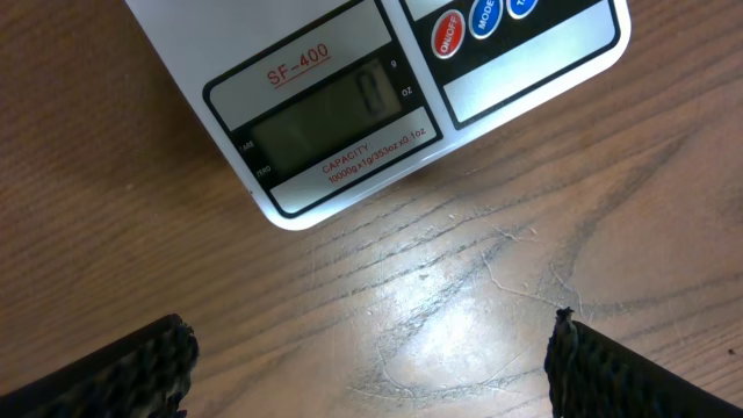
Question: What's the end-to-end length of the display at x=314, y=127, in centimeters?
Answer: around 5.2 centimetres

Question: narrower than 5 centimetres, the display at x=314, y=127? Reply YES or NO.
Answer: YES

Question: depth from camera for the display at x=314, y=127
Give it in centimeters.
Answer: around 13.5 centimetres

